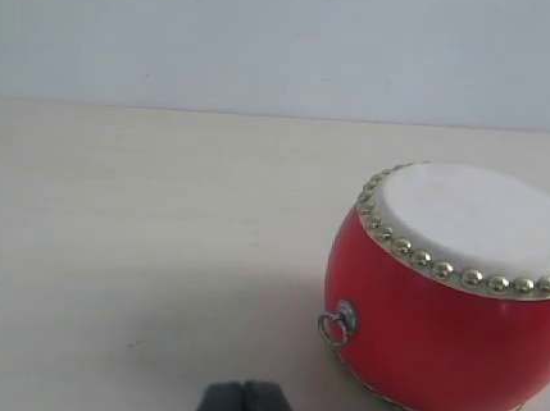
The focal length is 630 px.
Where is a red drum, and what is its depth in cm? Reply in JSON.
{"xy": [459, 286], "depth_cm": 28.7}
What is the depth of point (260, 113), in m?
0.677
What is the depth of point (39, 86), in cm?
64.3
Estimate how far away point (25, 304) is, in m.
0.393
